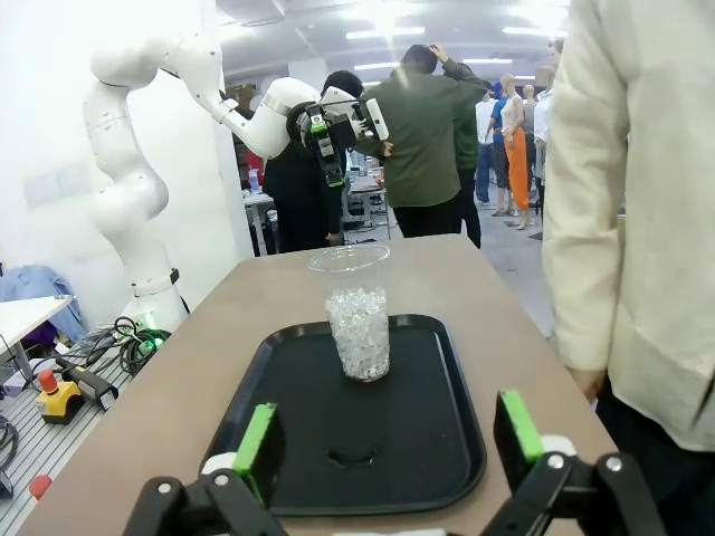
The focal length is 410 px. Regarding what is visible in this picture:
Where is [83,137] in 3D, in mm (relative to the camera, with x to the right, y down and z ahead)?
(-1473, -786, 1811)

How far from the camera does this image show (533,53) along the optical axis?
514.0cm

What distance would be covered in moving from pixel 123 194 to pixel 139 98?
1314 millimetres

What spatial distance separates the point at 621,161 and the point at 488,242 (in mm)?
3724

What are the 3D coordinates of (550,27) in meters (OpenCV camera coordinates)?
(2.661, -3.379, 4.231)

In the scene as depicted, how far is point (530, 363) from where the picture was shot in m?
0.422

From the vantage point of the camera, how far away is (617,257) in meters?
0.368

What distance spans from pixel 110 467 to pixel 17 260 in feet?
8.902

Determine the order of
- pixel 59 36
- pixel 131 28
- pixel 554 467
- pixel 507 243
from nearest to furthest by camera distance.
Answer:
pixel 554 467, pixel 131 28, pixel 59 36, pixel 507 243

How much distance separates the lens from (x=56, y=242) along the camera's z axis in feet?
6.757

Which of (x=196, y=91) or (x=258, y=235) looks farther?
(x=258, y=235)

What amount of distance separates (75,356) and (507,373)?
0.973m

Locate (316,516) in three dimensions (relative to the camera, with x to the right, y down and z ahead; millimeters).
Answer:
(-27, 185, 282)

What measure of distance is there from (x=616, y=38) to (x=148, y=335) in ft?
3.168

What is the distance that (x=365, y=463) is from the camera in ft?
1.091

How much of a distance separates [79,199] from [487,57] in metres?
5.653

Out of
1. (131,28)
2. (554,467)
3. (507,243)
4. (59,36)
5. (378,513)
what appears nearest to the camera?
(554,467)

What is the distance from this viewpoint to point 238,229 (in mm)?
2040

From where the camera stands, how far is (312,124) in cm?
59.7

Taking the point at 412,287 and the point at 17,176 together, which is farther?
the point at 17,176

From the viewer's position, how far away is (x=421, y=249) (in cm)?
88.5

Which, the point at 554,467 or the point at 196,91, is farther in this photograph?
the point at 196,91

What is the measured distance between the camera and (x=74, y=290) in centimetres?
217.5
